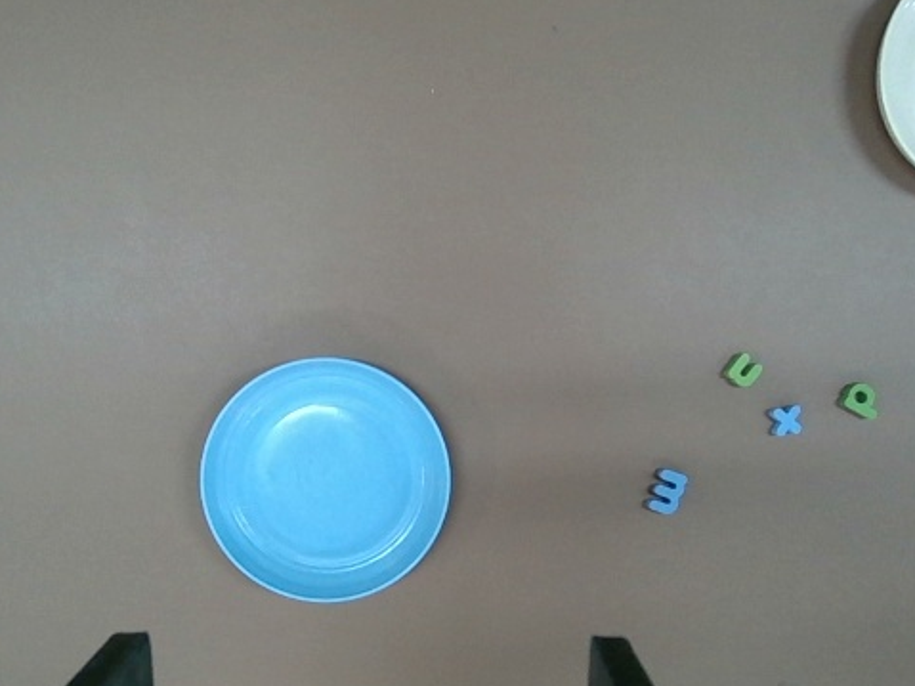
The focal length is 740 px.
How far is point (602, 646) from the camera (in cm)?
14.1
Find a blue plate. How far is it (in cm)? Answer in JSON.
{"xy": [323, 476], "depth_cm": 61.1}
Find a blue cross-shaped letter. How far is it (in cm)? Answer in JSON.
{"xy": [786, 417], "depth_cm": 63.0}
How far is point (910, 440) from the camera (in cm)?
64.4
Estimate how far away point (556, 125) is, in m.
0.601
